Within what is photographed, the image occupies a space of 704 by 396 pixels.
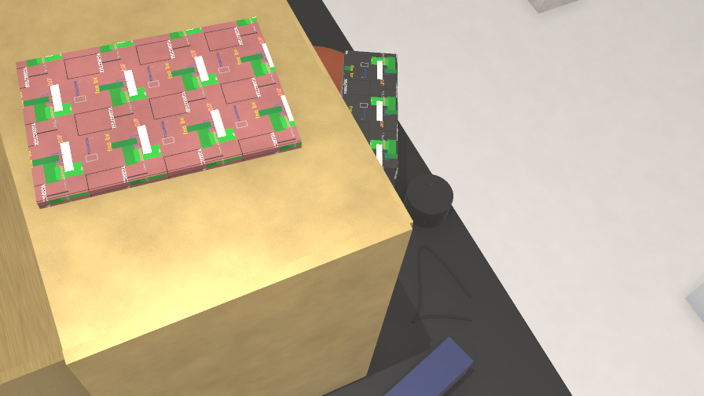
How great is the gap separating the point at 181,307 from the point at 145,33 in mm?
253

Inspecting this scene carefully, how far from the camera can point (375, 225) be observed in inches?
21.20

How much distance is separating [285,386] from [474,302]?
0.29 metres

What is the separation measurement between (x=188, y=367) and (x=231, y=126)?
19.2cm

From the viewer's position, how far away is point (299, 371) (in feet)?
2.34

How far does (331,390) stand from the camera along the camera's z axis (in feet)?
2.75

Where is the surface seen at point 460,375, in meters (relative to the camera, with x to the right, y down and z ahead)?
(0.123, 0.203, 0.830)

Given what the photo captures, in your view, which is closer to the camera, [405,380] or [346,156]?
[346,156]

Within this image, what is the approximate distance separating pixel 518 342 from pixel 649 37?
73.79 inches

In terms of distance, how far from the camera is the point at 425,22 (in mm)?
2385

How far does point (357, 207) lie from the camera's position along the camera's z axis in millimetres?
545

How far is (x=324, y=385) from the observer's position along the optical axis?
2.635 feet

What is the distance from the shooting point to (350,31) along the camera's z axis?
2339 millimetres

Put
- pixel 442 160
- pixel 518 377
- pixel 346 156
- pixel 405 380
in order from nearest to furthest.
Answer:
pixel 346 156
pixel 405 380
pixel 518 377
pixel 442 160

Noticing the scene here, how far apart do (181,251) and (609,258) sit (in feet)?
5.55

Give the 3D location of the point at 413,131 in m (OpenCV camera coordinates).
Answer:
(0.183, -0.197, 2.154)

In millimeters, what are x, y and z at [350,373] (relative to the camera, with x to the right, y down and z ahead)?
(-2, 196, 809)

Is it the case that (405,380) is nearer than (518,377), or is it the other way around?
(405,380)

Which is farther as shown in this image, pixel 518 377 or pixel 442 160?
pixel 442 160

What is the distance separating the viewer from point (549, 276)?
6.381 feet

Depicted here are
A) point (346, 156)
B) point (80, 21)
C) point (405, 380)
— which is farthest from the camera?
point (405, 380)

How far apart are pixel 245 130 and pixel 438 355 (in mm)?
392

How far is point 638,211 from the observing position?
81.58 inches
